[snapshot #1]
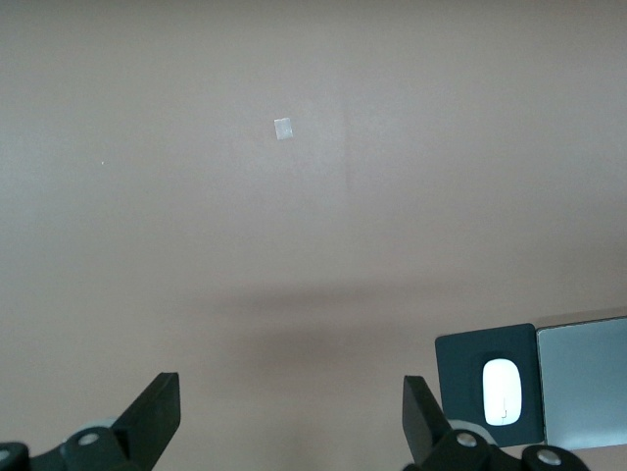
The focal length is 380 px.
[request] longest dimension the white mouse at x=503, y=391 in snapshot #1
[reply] about 11 cm
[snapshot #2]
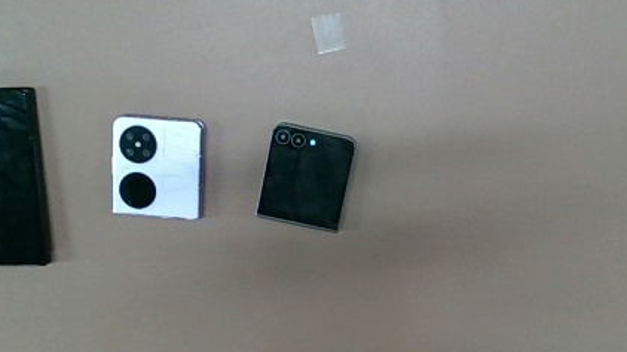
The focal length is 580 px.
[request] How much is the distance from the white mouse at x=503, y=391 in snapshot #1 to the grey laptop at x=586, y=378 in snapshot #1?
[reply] about 14 cm
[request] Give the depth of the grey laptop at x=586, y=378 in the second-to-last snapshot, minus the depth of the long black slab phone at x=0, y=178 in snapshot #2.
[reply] 11 cm
